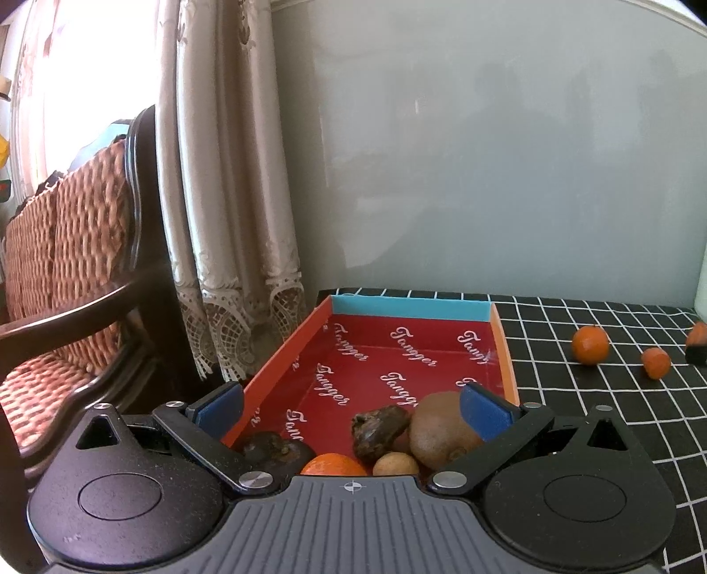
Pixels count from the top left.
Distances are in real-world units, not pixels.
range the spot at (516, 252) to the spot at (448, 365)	25.5 centimetres.
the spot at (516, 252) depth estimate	45.2 centimetres.
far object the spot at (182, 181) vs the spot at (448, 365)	The spot at (182, 181).
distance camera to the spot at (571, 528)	3.8 centimetres.
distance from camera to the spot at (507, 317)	39.0 centimetres.
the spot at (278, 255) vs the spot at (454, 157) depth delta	8.7 centimetres.
